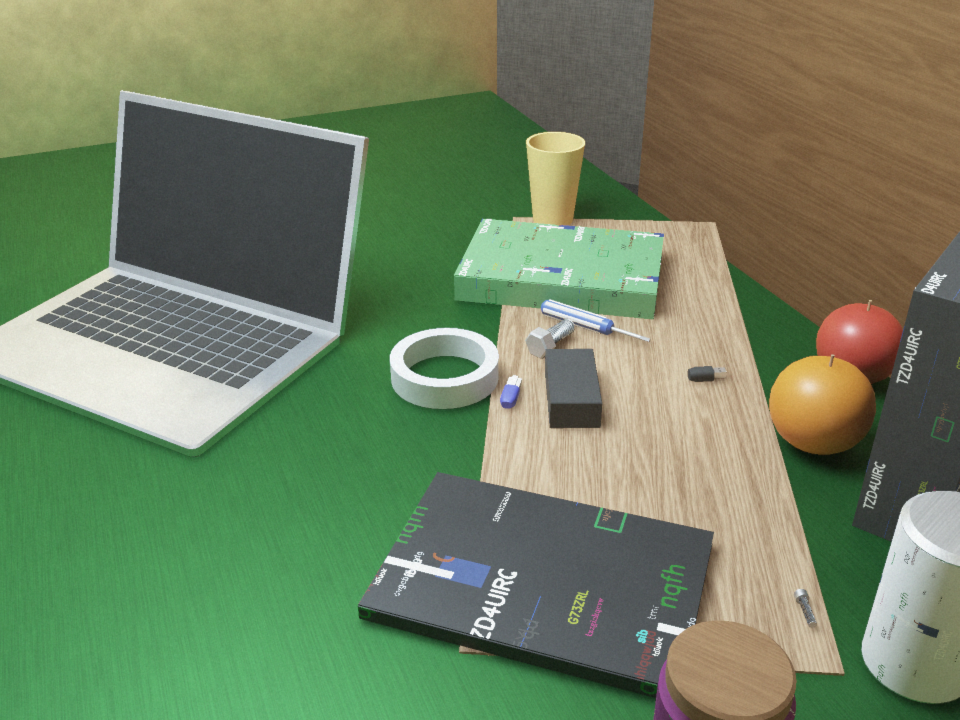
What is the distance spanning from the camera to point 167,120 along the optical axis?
101.8cm

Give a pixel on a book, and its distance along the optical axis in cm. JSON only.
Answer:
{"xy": [542, 581], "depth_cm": 67.7}

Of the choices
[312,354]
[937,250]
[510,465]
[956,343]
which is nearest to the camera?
[956,343]

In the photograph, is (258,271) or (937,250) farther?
(937,250)

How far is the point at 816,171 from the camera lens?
1415 mm

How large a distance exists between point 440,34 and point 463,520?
1055mm

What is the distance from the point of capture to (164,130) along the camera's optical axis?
1.022 m

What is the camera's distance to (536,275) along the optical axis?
102.0cm

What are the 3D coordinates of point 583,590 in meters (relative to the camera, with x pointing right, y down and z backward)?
(0.071, 0.158, -0.670)

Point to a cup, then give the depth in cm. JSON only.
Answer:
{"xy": [554, 175], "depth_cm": 114.1}

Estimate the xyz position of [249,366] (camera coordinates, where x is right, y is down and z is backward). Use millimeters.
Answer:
(-215, 6, -914)

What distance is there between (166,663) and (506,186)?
0.825 metres

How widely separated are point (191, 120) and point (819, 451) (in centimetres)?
68.8

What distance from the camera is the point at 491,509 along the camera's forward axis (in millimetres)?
740

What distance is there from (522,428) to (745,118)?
906mm

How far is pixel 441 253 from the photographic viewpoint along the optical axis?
1136 mm

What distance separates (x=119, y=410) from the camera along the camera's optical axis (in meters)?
0.858

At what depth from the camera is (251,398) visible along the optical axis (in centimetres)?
87.1

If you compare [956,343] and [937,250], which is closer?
[956,343]
